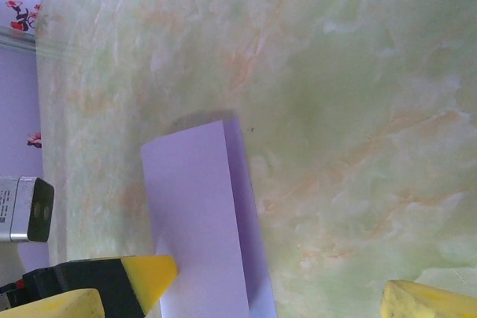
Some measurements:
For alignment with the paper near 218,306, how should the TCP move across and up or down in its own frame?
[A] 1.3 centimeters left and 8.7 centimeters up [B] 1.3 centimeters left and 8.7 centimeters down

B

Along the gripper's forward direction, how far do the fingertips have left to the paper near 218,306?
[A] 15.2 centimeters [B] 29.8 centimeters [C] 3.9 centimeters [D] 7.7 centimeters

D

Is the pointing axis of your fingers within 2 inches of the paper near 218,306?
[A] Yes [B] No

B

